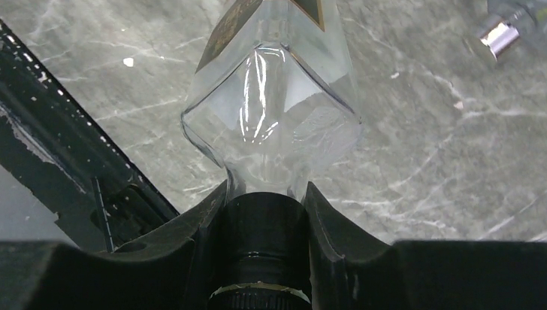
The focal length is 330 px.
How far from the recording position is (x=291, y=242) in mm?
100

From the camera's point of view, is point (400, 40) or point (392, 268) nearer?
point (392, 268)

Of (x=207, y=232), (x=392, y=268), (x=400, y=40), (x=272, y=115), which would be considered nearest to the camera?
(x=392, y=268)

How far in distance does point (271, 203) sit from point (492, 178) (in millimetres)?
346

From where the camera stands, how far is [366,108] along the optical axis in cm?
33.0

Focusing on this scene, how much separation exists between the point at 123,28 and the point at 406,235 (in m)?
0.377

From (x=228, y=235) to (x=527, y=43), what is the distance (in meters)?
0.351

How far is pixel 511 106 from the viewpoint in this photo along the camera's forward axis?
0.324 metres

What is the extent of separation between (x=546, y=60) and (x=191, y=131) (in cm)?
35.8

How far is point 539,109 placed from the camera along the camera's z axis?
0.324 metres

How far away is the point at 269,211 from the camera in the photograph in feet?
0.343

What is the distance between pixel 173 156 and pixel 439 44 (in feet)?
0.965

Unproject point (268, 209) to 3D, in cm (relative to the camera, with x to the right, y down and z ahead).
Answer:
(-0.2, 1.7, 10.5)

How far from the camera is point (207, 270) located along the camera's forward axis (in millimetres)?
93

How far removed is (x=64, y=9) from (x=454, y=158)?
0.421m

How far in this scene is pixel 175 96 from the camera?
1.094ft

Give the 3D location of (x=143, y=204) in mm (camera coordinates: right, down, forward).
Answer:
(-147, 55, 371)

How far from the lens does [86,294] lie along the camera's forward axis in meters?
0.043

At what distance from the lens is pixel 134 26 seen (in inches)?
12.25

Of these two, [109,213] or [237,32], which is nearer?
[237,32]

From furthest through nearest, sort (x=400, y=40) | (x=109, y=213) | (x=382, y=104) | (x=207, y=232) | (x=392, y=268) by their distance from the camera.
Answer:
(x=109, y=213)
(x=382, y=104)
(x=400, y=40)
(x=207, y=232)
(x=392, y=268)

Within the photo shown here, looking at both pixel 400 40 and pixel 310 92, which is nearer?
pixel 310 92

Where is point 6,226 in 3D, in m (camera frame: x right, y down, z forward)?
(-0.317, 0.084, 0.392)
